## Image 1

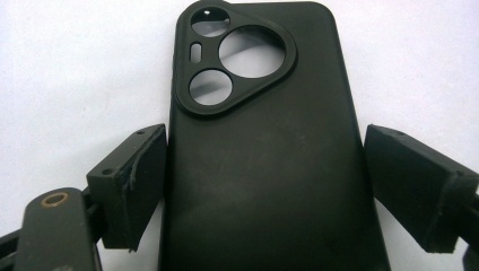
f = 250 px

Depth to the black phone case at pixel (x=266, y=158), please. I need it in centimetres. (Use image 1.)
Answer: 8.4
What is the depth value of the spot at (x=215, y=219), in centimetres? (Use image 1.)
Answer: 7.7
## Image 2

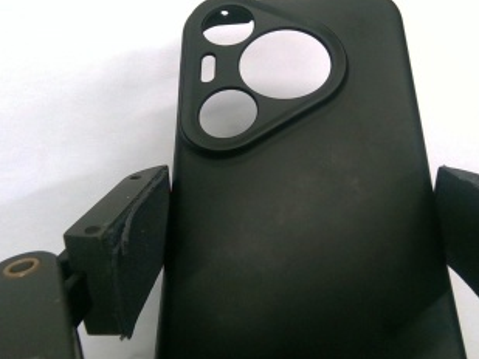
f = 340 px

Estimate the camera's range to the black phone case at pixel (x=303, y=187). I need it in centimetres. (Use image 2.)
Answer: 8.7
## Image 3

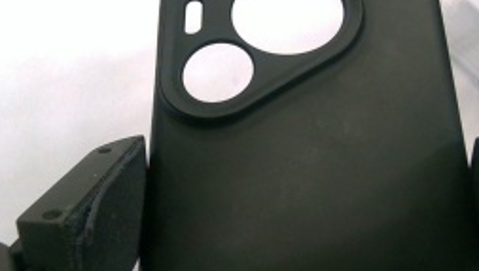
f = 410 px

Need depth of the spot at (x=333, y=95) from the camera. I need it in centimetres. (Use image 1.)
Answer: 9.2
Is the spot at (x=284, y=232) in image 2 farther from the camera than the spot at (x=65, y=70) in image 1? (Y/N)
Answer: N
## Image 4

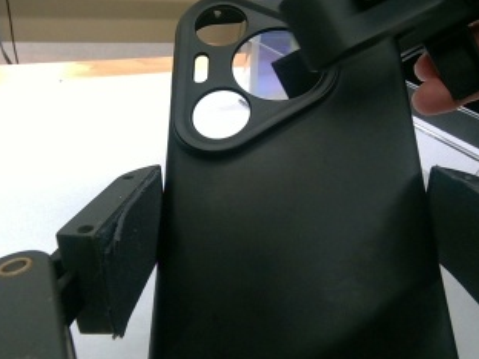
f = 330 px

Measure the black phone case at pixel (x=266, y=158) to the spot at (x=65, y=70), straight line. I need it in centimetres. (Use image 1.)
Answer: 10.9
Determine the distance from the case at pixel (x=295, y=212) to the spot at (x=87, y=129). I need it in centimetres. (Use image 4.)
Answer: 25.5
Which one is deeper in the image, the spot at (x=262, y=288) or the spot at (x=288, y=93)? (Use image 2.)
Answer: spot at (x=288, y=93)
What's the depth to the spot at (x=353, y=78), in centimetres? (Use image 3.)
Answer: 9.4
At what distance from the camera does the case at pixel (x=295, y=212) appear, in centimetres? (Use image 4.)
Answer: 8.4
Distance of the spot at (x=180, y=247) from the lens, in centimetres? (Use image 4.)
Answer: 8.4
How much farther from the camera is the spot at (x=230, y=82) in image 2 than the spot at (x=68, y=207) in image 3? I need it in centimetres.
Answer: 3.7
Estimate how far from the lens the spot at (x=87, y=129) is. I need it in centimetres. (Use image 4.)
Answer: 28.9
